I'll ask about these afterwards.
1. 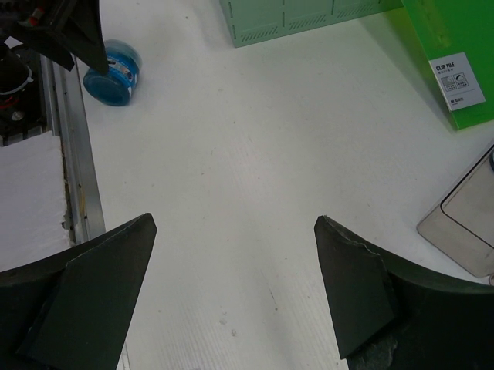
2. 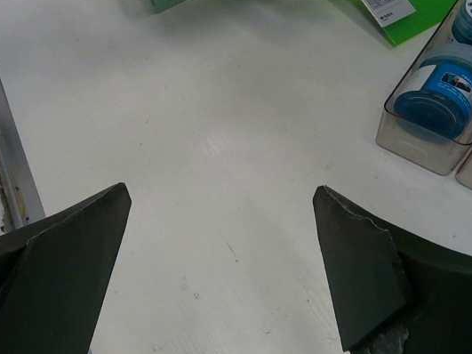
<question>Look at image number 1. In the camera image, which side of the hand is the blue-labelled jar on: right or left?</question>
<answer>Left.</answer>
